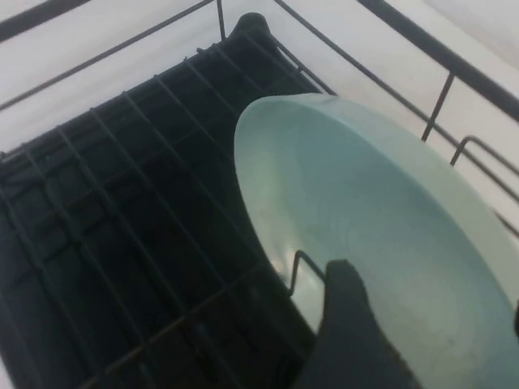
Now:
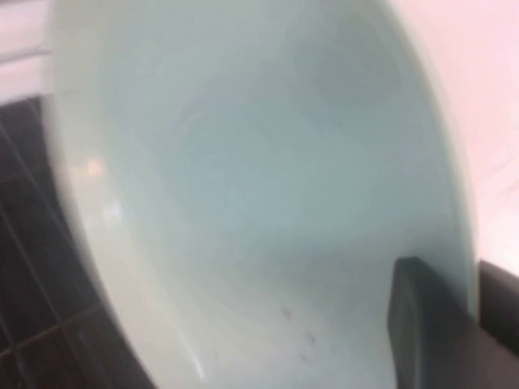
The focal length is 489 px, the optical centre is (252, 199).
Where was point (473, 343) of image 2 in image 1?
on the gripper
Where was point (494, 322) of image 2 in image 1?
on the gripper
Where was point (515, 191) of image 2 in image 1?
out of view
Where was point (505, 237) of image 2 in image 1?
out of view
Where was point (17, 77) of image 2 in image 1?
[134, 58]
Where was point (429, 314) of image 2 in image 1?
on the gripper
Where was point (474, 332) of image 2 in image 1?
on the gripper
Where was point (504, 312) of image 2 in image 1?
on the gripper
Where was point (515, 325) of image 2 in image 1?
on the gripper
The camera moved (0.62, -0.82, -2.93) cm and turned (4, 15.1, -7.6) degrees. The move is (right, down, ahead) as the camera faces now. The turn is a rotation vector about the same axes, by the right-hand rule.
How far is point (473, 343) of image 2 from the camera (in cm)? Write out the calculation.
Match in image 1: it moves with the camera, so can't triangulate
Estimated depth: about 7.6 cm
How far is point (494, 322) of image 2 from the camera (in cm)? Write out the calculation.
Match in image 1: it moves with the camera, so can't triangulate
Estimated depth: about 9.2 cm
